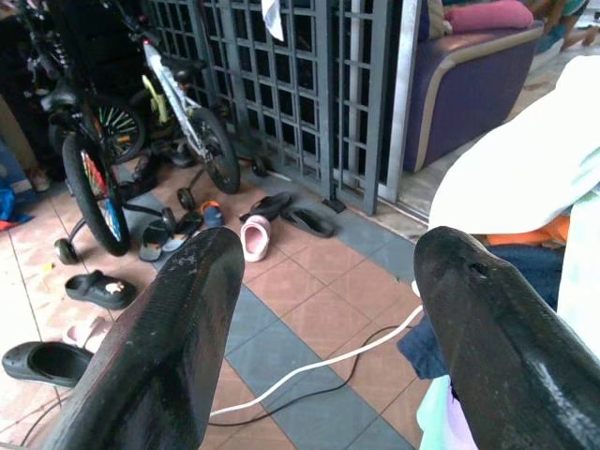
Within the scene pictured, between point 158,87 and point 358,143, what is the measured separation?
3.469 feet

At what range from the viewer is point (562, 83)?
281mm

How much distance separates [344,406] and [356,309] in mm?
269

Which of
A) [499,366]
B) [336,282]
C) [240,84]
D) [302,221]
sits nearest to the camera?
[499,366]

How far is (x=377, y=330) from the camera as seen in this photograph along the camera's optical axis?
1025 mm

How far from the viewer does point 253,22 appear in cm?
143.2

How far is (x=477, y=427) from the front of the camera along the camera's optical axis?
0.074 metres

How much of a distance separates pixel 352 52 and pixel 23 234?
4.571 feet

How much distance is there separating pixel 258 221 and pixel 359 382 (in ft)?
2.062

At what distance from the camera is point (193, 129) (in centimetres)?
154.9

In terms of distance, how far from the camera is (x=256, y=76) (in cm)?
153.3

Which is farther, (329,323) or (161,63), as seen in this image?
(161,63)

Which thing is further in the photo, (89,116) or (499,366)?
(89,116)

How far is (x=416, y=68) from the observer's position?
53.34 inches

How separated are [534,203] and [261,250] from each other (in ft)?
3.492

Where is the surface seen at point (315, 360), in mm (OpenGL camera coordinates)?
(27, -356, -985)

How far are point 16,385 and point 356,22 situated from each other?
4.481 feet

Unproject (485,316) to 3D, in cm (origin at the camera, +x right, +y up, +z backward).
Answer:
(3.3, -1.7, -6.9)

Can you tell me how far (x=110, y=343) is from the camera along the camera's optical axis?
0.060 m

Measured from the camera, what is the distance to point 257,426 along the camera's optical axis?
0.873 meters

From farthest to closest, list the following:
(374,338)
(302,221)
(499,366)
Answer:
(302,221) > (374,338) > (499,366)

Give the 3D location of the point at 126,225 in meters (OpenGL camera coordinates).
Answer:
(-0.654, -0.009, -1.387)

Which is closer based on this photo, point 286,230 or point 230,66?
point 286,230
